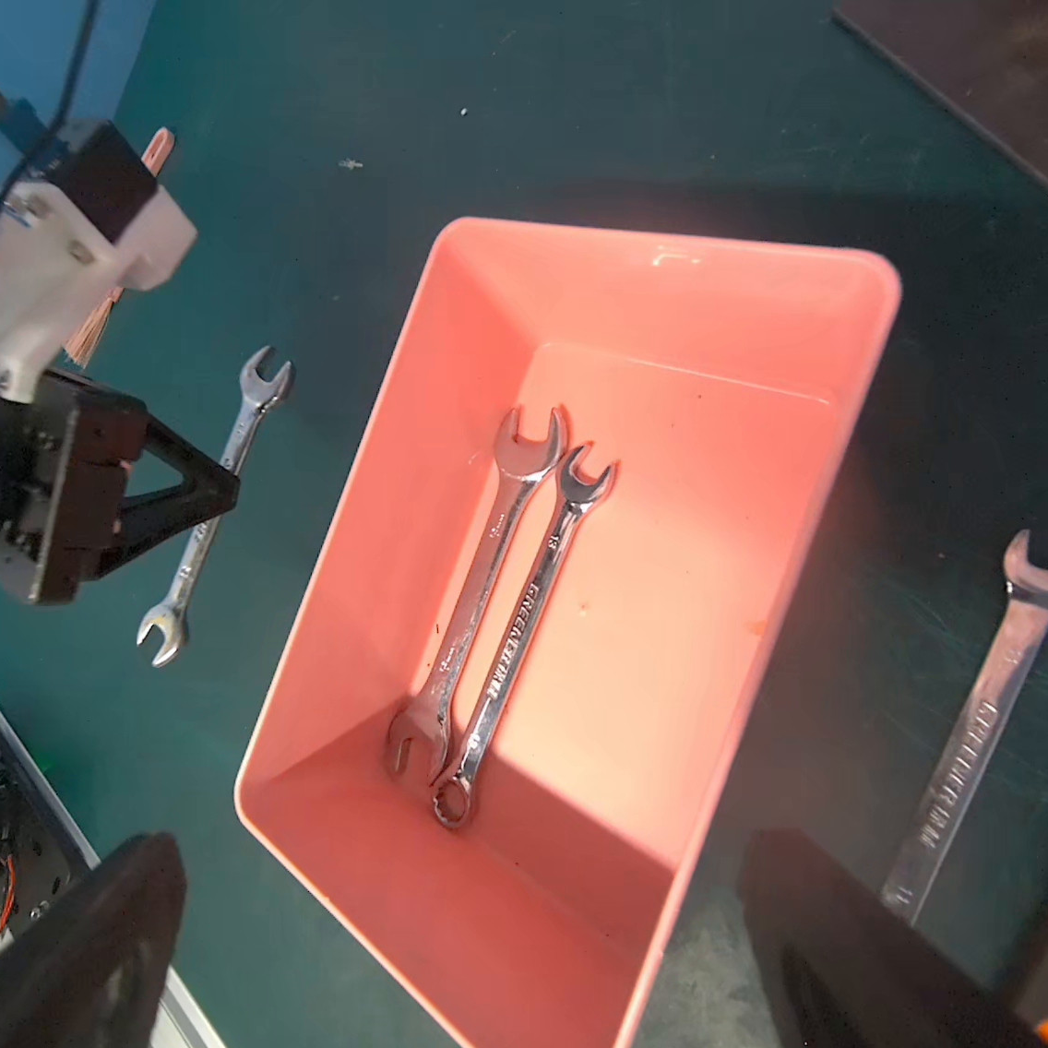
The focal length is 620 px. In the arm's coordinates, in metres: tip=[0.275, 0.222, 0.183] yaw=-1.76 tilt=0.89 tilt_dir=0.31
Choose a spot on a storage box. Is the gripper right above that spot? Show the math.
Storage box: at (701, 348)
Spot straight below the gripper: (674, 796)
Error right in the picture ≈ 0.030 m
Error up in the picture ≈ 0.159 m
Picture right, in the arm's axes = (cos(yaw), sin(yaw)) = (cos(-1.76), sin(-1.76)) = (-0.188, -0.982)
Picture up, in the arm's axes = (-sin(yaw), cos(yaw)) = (0.982, -0.188)
Move = error right · picture right + error up · picture up = 0.030 · (-0.188, -0.982) + 0.159 · (0.982, -0.188) = (0.150, -0.059) m
Target = tip + move = (0.275, 0.222) + (0.150, -0.059) = (0.425, 0.163) m
Distance to move = √(0.150² + (-0.059)²) = 0.161 m
Lined up (within 0.02 m)? 0.161 ≥ 0.02, so no
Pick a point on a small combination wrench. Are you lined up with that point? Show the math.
Small combination wrench: at (523, 458)
Spot straight below the gripper: (674, 796)
Error right in the picture ≈ -0.054 m
Error up in the picture ≈ 0.137 m
Picture right, in the arm's axes = (cos(yaw), sin(yaw)) = (cos(-1.76), sin(-1.76)) = (-0.188, -0.982)
Picture up, in the arm's axes = (-sin(yaw), cos(yaw)) = (0.982, -0.188)
Move = error right · picture right + error up · picture up = -0.054 · (-0.188, -0.982) + 0.137 · (0.982, -0.188) = (0.145, 0.027) m
Target = tip + move = (0.275, 0.222) + (0.145, 0.027) = (0.420, 0.249) m
Distance to move = √(0.145² + 0.027²) = 0.147 m
Lined up (within 0.02 m)? 0.147 ≥ 0.02, so no
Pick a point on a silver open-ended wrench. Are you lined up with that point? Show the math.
Silver open-ended wrench: at (1040, 589)
Spot straight below the gripper: (674, 796)
Error right in the picture ≈ 0.117 m
Error up in the picture ≈ 0.063 m
Picture right, in the arm's axes = (cos(yaw), sin(yaw)) = (cos(-1.76), sin(-1.76)) = (-0.188, -0.982)
Picture up, in the arm's axes = (-sin(yaw), cos(yaw)) = (0.982, -0.188)
Move = error right · picture right + error up · picture up = 0.117 · (-0.188, -0.982) + 0.063 · (0.982, -0.188) = (0.040, -0.127) m
Target = tip + move = (0.275, 0.222) + (0.040, -0.127) = (0.315, 0.095) m
Distance to move = √(0.040² + (-0.127)²) = 0.133 m
Lined up (within 0.02 m)? 0.133 ≥ 0.02, so no
